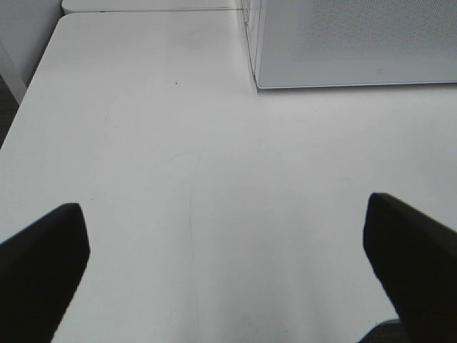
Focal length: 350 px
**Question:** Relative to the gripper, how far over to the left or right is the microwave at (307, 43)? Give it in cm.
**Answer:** Right 11.2 cm

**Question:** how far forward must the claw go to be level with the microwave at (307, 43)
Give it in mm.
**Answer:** 390 mm

